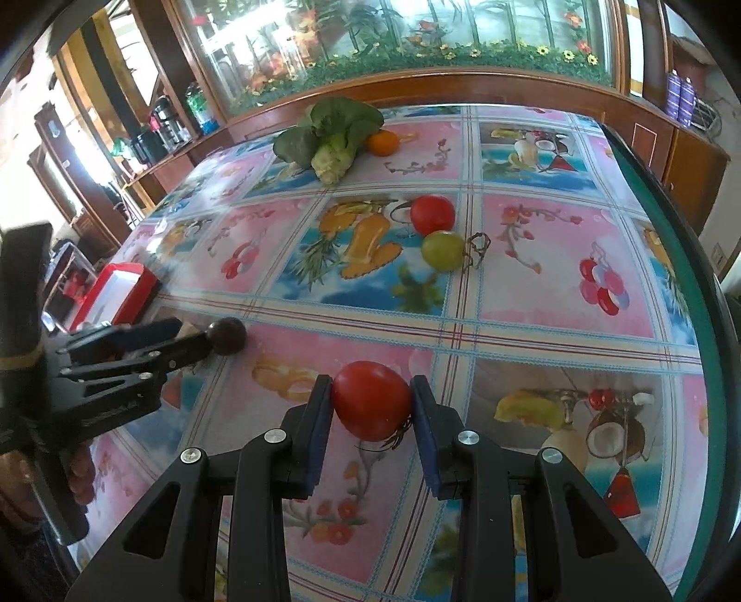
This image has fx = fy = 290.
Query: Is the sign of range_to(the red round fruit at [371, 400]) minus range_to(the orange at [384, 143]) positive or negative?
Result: Negative
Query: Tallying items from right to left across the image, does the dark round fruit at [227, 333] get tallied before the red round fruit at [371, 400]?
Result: No
